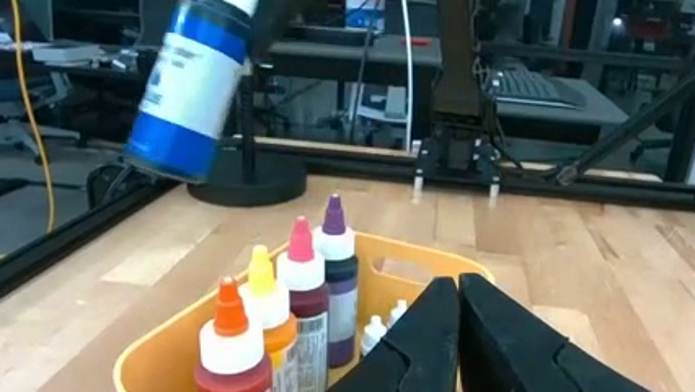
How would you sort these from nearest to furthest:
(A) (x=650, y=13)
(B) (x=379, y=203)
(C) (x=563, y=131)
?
(B) (x=379, y=203)
(C) (x=563, y=131)
(A) (x=650, y=13)

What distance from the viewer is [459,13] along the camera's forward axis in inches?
22.95

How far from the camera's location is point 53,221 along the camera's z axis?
2.713 metres

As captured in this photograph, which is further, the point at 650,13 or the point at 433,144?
the point at 650,13

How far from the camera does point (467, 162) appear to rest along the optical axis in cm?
73.9

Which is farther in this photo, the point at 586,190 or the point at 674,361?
the point at 586,190

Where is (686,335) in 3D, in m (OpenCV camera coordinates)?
(0.286, 0.118, 0.410)

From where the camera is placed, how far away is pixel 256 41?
0.253 metres

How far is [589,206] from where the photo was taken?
2.318 feet

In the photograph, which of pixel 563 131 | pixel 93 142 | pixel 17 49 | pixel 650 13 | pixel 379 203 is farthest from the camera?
pixel 93 142

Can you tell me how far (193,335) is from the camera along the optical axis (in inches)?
11.32

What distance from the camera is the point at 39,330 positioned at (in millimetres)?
411

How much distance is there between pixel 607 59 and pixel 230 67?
3228 mm

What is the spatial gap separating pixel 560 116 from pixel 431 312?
101.9 centimetres

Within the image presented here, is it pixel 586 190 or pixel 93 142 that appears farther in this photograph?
pixel 93 142

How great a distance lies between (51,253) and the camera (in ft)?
1.669

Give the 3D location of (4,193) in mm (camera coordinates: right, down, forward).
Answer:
(-1832, -10, 3069)

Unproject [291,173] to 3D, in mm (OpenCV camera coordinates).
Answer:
(-70, -28, 704)

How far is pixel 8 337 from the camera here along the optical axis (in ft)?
1.319

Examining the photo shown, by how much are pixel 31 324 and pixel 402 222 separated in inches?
14.43

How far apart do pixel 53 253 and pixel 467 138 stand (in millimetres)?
502

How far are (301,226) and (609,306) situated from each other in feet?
1.034

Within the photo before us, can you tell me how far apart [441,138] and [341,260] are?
17.35 inches
